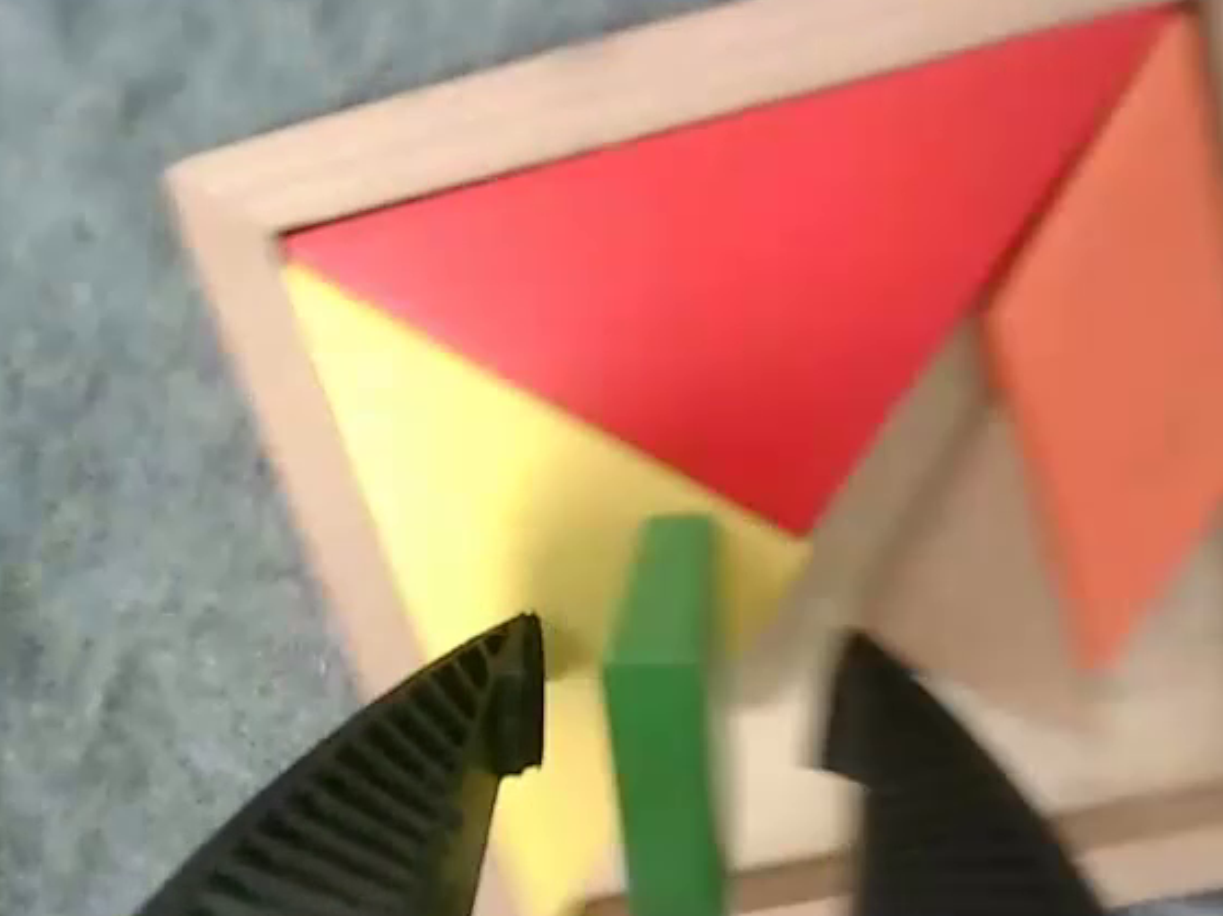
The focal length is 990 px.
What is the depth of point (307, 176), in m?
0.118
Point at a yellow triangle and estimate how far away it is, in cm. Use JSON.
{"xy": [507, 509], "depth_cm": 13.0}
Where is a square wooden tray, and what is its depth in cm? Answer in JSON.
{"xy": [853, 23], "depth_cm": 10.9}
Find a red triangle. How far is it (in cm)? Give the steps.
Pixel: (726, 290)
Edges: (723, 119), (825, 502)
Apparent size = √((825 - 723)² + (502 - 119)²) = 396 px
Physical size ≈ 4.7 cm
Depth = focal length × physical size / apparent size = 990 × 4.7 / 396 = 11.8 cm
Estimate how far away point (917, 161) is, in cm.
11.2
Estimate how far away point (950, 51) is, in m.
0.109
